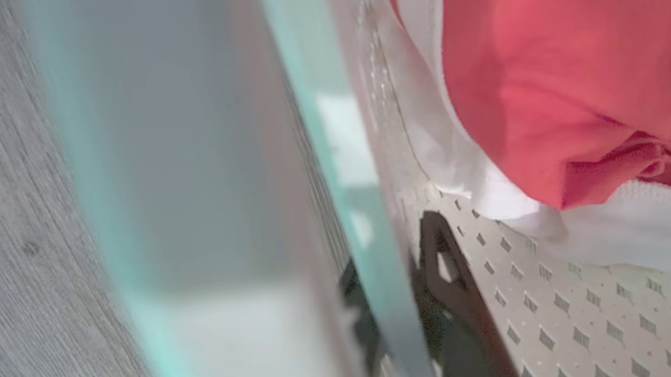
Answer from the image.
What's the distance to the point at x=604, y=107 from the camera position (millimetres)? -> 132 millimetres.
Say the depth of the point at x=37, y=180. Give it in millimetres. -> 296 millimetres.
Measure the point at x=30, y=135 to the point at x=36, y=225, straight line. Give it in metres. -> 0.057 metres.
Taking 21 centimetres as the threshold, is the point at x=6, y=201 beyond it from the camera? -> Yep.
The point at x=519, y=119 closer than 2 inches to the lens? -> Nope.
